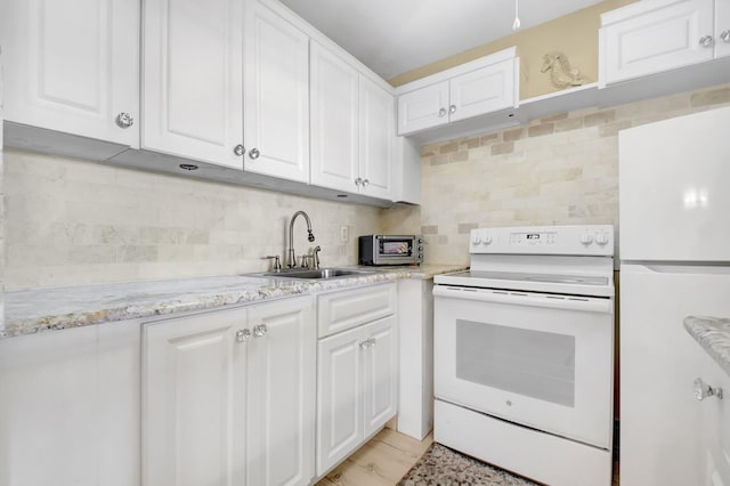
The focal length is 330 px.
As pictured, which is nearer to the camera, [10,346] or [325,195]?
[10,346]

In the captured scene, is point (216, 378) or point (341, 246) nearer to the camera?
point (216, 378)

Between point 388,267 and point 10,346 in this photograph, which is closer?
point 10,346

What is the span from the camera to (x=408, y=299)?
1.95 m

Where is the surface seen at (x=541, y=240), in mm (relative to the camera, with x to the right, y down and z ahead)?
(1082, -18, 2023)

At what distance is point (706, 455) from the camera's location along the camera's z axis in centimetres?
76

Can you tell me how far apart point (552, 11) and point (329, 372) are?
96.5 inches

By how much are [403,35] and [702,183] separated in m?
1.81

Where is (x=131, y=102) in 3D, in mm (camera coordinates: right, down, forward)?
(-796, -481, 1125)

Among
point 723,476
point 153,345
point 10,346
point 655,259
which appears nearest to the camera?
point 723,476

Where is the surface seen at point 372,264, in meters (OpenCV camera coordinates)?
(0.05, 0.16, 2.42)

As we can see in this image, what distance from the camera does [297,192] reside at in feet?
6.77

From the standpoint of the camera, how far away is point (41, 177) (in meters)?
1.18

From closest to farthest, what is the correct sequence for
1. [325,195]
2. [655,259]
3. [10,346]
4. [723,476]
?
[723,476], [10,346], [655,259], [325,195]

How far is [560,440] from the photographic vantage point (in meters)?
1.51

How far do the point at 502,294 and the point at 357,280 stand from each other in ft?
2.38

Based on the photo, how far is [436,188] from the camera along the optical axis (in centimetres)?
267

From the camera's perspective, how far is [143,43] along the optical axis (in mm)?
1145

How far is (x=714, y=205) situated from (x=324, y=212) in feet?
6.33

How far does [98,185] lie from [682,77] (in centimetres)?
273

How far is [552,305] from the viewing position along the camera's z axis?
1.51 metres

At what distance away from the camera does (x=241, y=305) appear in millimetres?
1148

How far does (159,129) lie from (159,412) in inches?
37.0
